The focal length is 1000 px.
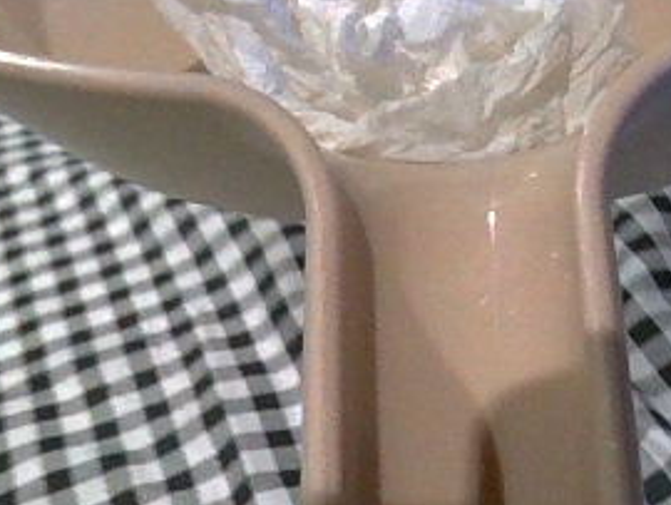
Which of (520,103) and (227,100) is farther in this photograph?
(520,103)

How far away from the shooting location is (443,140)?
13.3cm

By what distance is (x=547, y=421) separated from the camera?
86 mm

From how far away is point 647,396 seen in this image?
0.350 meters

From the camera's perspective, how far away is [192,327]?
1.442 feet

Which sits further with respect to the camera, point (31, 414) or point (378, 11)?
point (31, 414)

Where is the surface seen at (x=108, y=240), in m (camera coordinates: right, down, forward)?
(-0.115, -0.005, 0.512)

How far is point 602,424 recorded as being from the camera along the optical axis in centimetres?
8.0

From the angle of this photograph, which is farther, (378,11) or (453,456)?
(378,11)

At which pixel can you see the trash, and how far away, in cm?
(391, 21), 13.7 cm

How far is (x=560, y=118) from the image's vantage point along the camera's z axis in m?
0.135

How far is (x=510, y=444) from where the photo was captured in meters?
0.088

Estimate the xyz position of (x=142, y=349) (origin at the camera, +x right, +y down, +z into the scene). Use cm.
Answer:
(-8.4, 4.3, 43.4)

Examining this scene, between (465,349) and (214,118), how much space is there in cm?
3.2

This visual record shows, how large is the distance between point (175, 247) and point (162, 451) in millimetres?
131

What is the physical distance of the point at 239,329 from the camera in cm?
43.1

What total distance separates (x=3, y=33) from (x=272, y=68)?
0.214ft
